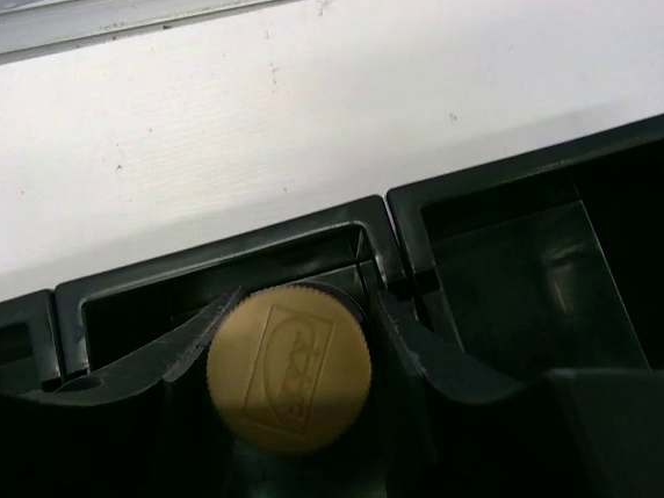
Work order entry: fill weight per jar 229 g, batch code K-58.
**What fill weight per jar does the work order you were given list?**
The fill weight per jar is listed as 229 g.

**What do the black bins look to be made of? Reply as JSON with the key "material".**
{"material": "plastic"}

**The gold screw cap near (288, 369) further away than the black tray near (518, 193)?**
nope

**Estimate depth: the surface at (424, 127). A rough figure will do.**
246 mm

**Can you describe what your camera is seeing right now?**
A round, gold-coloured lid with a raised emblem is between dark gripper fingers, above a row of black bins beside a pale, speckled surface.

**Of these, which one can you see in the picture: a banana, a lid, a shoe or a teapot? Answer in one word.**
Lid

